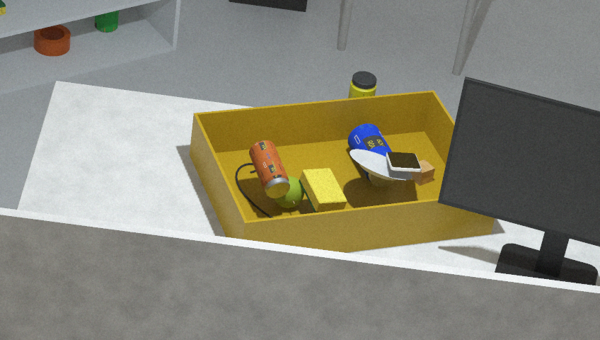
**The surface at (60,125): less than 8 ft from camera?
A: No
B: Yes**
A

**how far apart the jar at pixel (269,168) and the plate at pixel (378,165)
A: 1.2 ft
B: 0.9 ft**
B

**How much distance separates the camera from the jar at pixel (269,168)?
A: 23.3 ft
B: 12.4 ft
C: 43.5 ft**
B

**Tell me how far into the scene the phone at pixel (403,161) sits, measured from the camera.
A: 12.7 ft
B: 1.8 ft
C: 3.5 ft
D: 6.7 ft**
A

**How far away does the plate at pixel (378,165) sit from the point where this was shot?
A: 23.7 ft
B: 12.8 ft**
B

